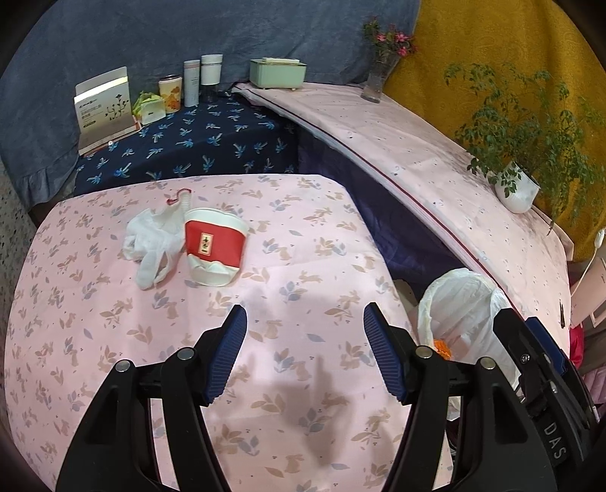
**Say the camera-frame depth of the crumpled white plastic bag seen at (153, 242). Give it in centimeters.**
25.5 cm

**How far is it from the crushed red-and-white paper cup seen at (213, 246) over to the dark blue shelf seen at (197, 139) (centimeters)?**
43.6 cm

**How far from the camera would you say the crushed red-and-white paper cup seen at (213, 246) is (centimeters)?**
26.7 cm

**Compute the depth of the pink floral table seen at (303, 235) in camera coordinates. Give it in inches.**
13.5 in

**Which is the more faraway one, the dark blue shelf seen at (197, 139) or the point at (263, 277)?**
the dark blue shelf seen at (197, 139)

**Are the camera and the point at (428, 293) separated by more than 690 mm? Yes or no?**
no

